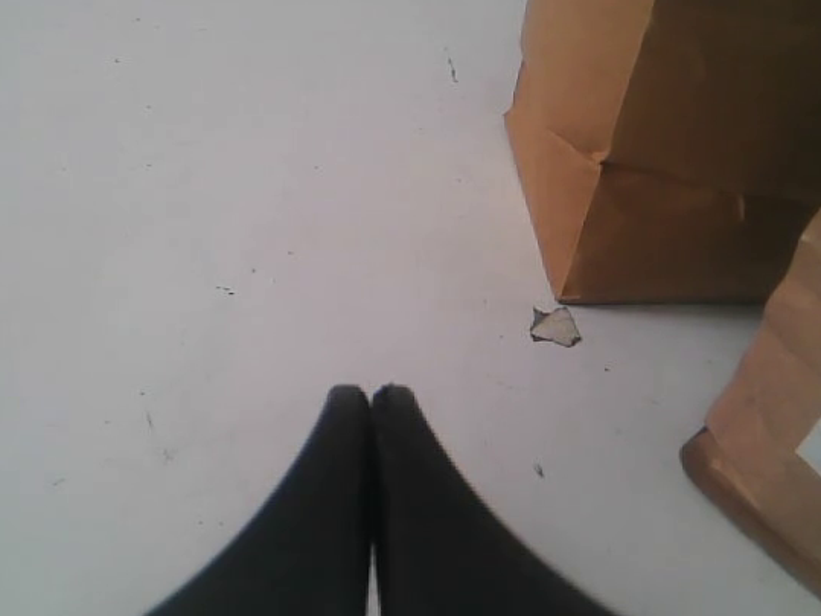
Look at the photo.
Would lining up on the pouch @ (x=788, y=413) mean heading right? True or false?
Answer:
True
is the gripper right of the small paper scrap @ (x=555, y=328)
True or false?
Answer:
False
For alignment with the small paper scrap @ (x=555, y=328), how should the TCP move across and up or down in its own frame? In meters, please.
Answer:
0.080 to the right, 0.072 down
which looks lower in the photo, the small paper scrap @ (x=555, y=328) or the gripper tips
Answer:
The gripper tips
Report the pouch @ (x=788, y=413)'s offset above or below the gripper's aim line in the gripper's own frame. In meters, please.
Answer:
0.051 down
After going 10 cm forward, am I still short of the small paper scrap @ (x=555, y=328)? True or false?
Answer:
True
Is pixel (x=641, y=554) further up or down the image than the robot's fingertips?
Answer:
Down
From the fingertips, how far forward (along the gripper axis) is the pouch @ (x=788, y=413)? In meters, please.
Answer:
0.086
